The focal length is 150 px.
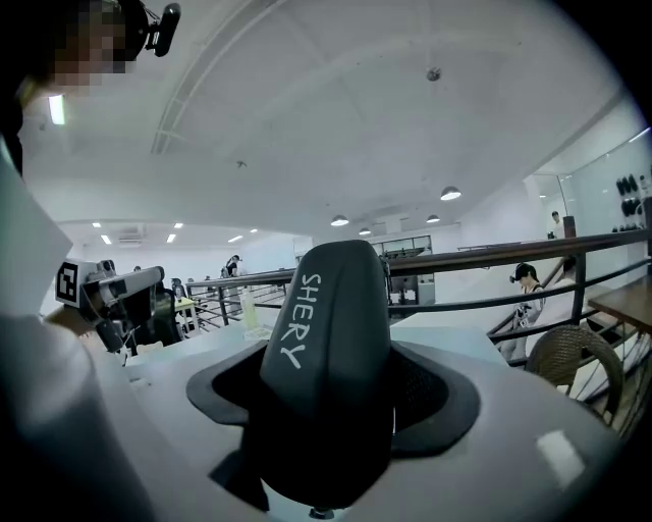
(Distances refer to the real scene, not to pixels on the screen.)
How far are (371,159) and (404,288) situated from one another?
690.9 centimetres

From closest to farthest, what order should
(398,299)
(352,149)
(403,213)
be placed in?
1. (352,149)
2. (403,213)
3. (398,299)

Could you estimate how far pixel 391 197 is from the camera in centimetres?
562.1

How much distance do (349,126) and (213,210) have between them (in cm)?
340.4

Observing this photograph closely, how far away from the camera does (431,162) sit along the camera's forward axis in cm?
344.1

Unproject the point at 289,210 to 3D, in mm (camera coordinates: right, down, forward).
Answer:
(-1192, -1764, 4829)

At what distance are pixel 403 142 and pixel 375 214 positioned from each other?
164.68 inches

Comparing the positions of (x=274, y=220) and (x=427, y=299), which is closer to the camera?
(x=274, y=220)

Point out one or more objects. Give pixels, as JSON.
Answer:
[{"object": "case", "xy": [328, 325]}]

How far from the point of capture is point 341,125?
8.002 ft

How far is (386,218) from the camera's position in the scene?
20.639 feet

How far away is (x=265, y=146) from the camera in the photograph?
265.2 centimetres

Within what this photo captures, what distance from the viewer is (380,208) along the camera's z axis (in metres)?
6.702

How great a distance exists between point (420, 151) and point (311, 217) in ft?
13.286

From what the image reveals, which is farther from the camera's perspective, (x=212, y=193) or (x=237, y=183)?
(x=237, y=183)

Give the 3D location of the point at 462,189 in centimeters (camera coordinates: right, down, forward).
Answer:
(516.2, -286.7, 440.7)

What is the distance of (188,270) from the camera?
620.3 centimetres

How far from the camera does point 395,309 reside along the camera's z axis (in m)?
0.672
